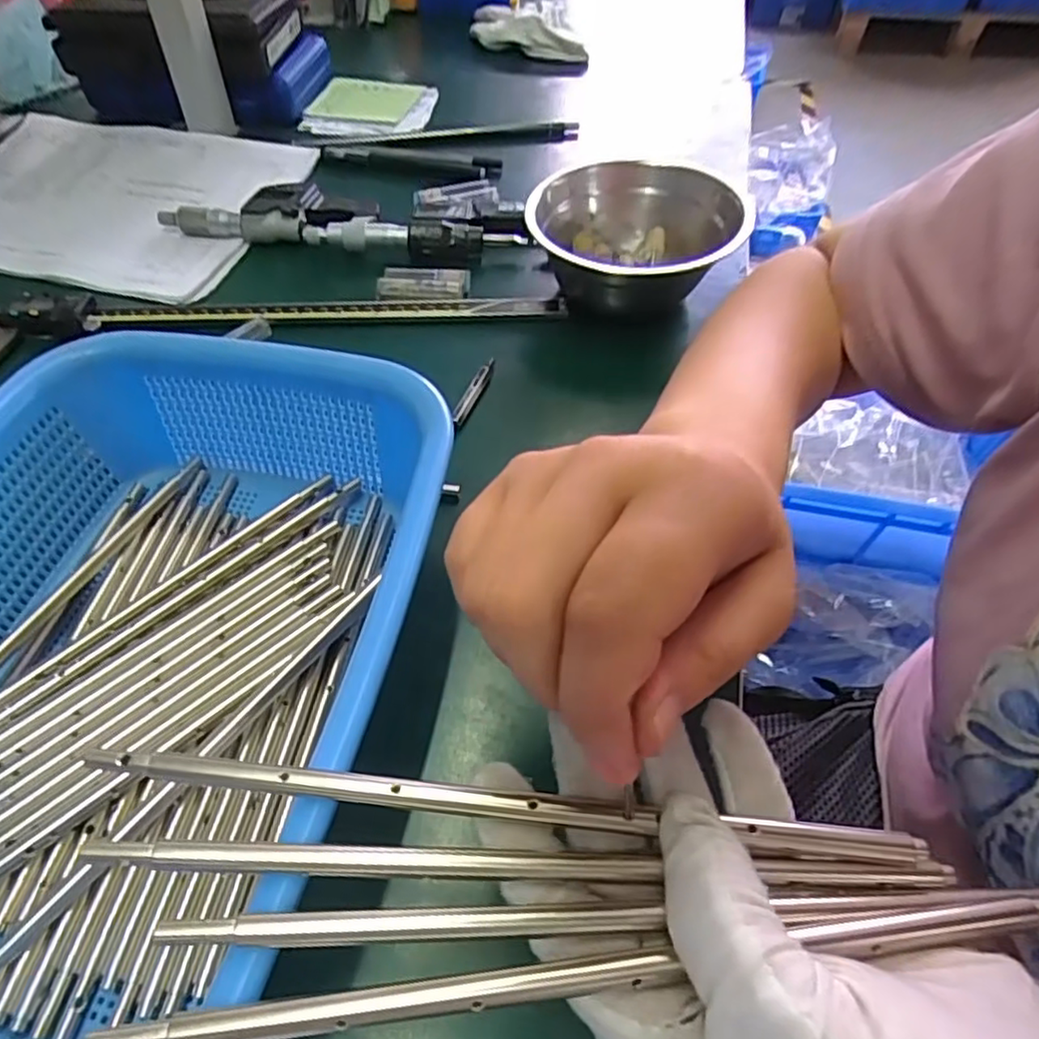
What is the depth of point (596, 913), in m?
0.157
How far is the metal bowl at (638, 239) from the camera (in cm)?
40.9
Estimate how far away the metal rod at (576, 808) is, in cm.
17.2
